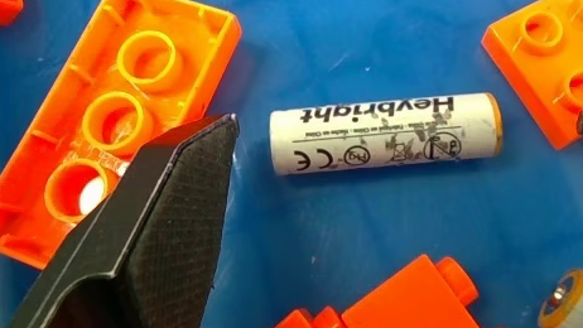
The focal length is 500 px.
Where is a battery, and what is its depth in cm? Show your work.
Pixel: (385, 133)
Opposite edges: (271, 143), (501, 123)
Apparent size = sqrt((501 - 271)^2 + (143 - 123)^2) = 231 px
Actual size: about 4.9 cm
Distance from the camera = focal length * actual size / apparent size = 500 * 4.9 / 231 = 10.6 cm
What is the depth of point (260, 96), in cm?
12.0
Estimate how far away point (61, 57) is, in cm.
12.4
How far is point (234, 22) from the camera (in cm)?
11.4
